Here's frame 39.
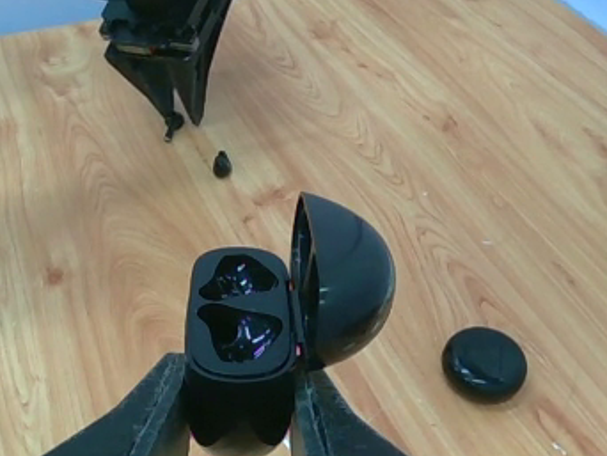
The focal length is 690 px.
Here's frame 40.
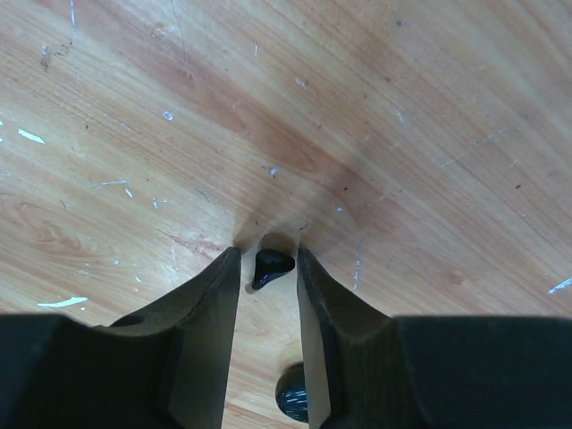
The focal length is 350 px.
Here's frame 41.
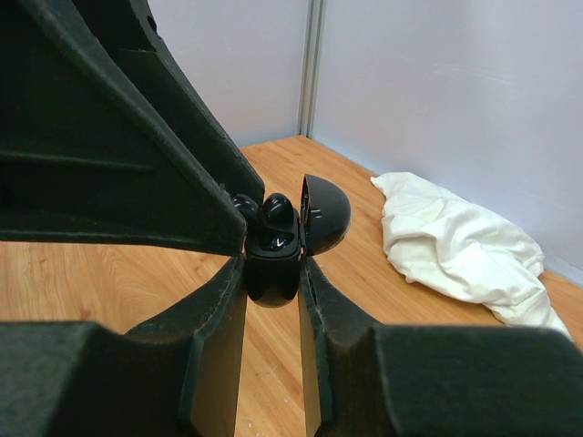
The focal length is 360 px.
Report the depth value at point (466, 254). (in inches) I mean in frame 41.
19 in.

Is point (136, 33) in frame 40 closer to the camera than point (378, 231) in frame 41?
Yes.

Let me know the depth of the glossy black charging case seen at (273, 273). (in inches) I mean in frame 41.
5 in.

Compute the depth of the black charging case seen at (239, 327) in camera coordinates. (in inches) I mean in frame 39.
5 in.

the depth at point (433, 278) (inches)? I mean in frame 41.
18 in.

